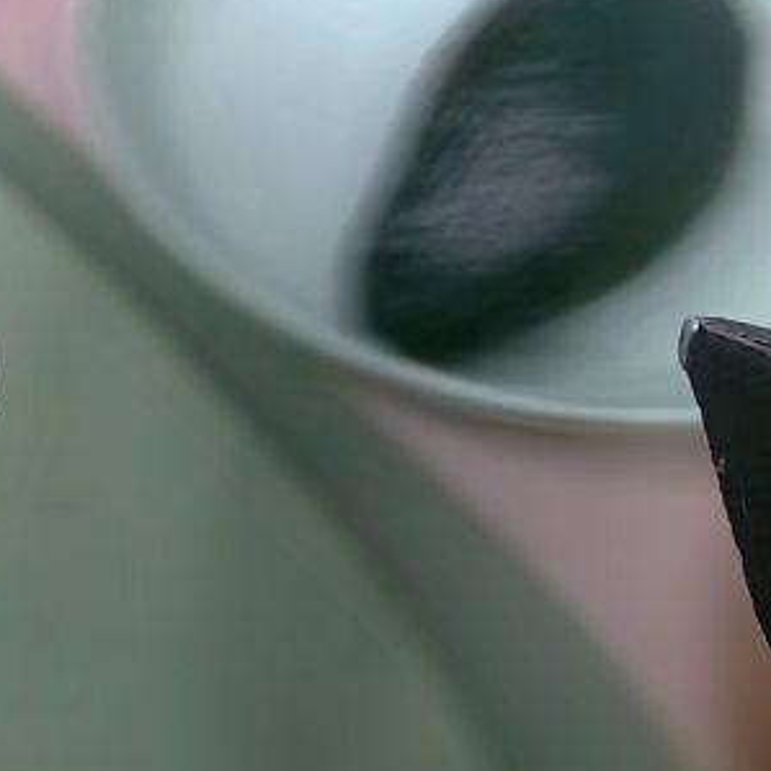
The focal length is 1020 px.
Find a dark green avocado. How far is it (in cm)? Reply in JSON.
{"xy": [578, 130], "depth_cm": 16.6}
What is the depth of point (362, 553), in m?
0.159
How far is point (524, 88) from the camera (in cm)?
17.0
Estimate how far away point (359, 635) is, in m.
0.152
